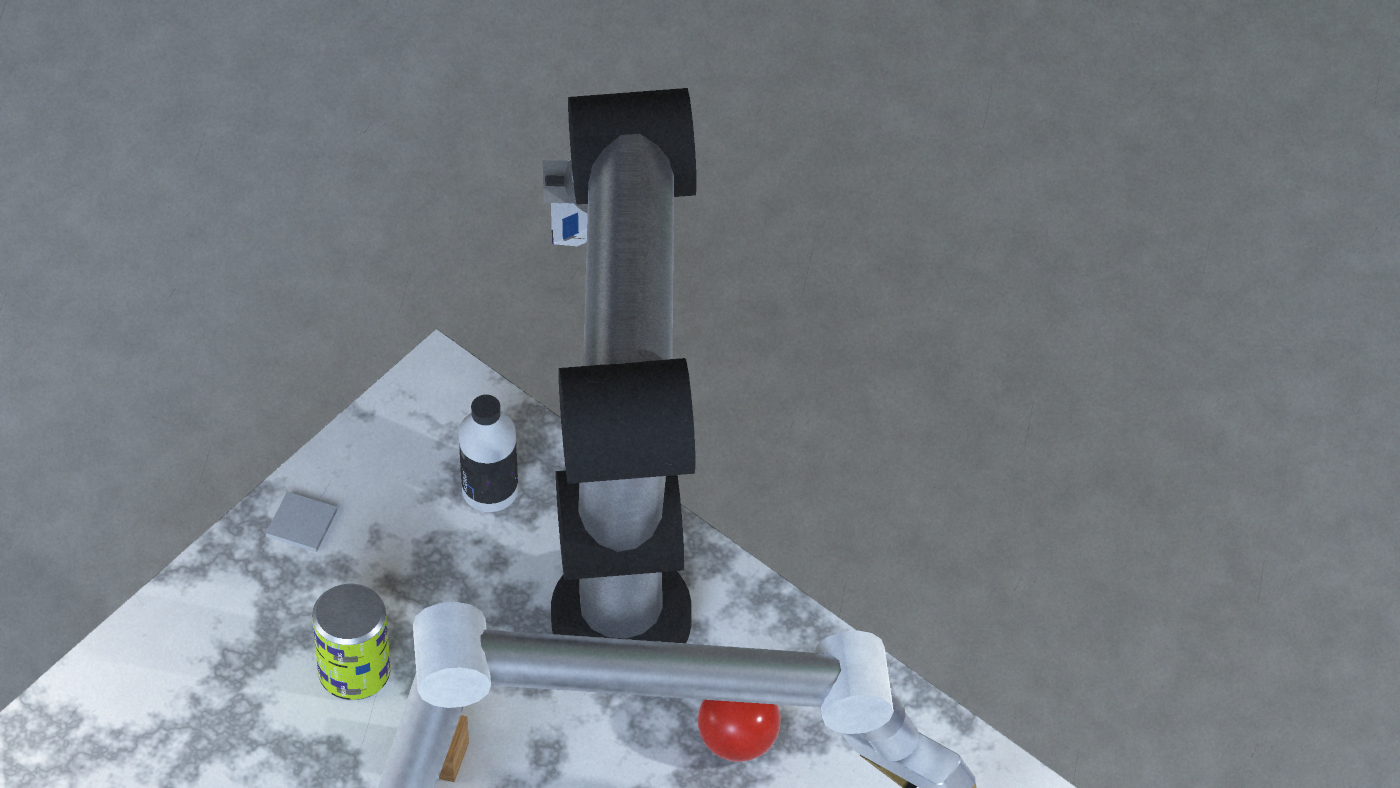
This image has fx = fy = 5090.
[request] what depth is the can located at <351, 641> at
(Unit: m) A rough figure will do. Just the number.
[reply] 5.1
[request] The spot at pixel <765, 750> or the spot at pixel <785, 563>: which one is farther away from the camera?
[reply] spot at pixel <785, 563>
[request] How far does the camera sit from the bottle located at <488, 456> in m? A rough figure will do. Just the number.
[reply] 5.2
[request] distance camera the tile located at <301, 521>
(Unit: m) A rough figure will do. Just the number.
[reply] 5.3
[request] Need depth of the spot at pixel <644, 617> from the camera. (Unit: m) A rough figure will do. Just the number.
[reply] 5.2
